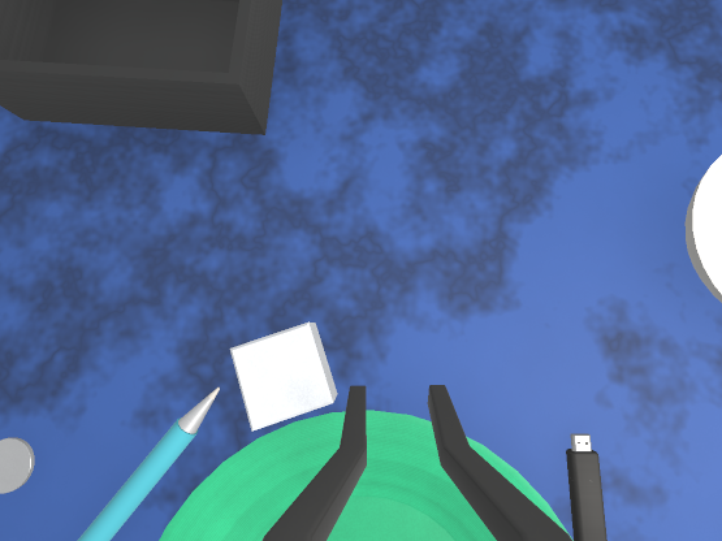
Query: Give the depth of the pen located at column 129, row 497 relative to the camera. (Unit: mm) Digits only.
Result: 144
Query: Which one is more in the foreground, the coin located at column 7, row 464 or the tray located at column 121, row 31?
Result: coin
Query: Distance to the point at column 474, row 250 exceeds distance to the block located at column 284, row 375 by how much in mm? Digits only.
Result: 30
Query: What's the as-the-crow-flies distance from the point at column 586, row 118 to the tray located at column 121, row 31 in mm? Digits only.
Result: 253
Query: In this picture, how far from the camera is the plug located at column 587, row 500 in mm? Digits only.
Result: 145
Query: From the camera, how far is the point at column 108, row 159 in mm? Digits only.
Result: 181
